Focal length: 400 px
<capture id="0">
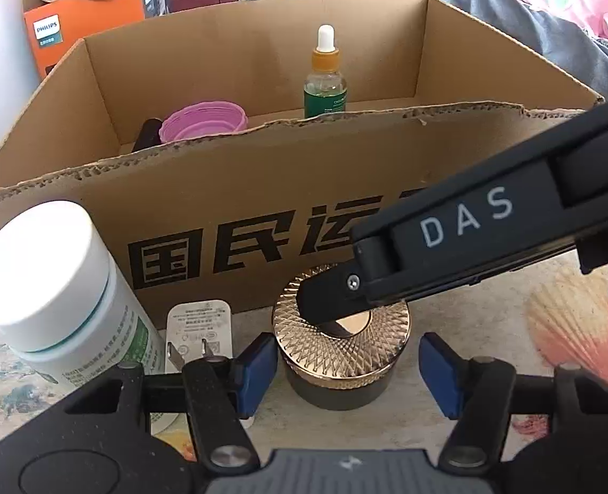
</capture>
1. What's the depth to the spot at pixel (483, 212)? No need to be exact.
7 centimetres
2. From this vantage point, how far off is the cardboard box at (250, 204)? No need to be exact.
16 centimetres
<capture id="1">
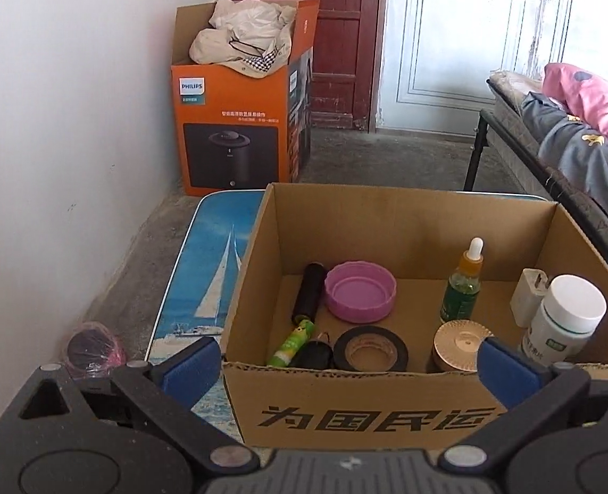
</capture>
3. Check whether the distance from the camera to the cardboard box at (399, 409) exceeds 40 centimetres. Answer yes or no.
No
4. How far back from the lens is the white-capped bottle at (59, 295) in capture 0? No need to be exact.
9 centimetres
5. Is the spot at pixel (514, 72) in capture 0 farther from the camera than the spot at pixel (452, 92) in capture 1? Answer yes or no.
No
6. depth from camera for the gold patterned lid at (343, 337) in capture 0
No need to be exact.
15 centimetres
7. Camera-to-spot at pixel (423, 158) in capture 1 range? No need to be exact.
180 centimetres
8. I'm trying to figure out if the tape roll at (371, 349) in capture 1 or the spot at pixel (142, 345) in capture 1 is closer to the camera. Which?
The tape roll at (371, 349) in capture 1
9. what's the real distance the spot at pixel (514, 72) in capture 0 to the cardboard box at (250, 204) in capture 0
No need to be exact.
20 centimetres
